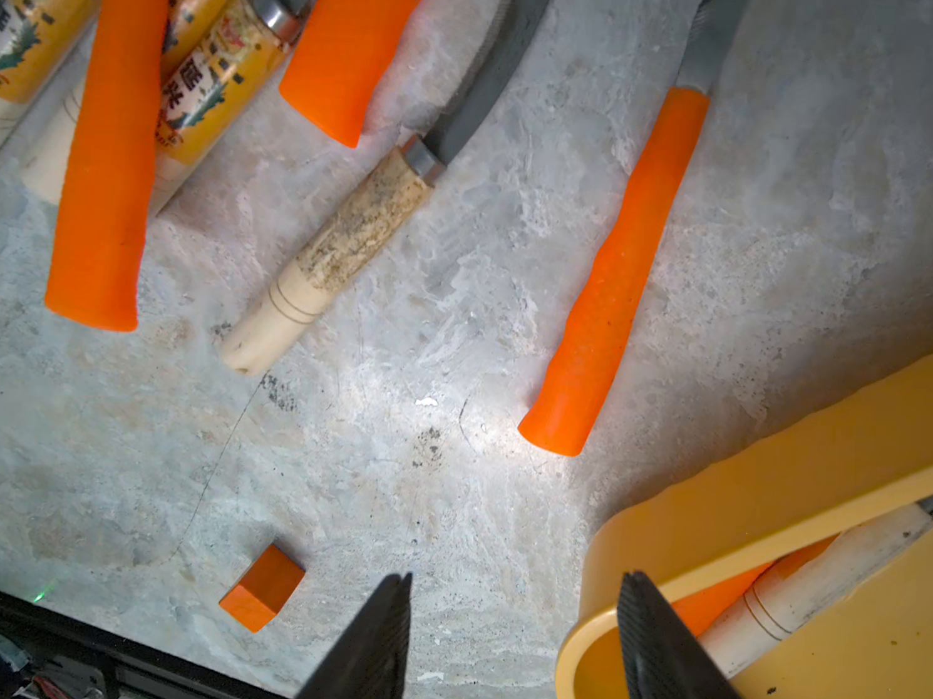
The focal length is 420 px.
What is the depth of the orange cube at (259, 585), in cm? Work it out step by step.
Actual span ≈ 2.9 cm
Endpoints: (245, 573), (282, 606)
Span in pixels = √((282 − 245)² + (606 − 573)²) = 50 px
Depth = focal length × actual span ÷ span in pixels = 420 × 2.9 ÷ 50 = 24.4 cm
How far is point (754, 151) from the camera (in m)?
0.156
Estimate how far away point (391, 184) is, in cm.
16.1
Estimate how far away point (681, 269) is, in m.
0.175
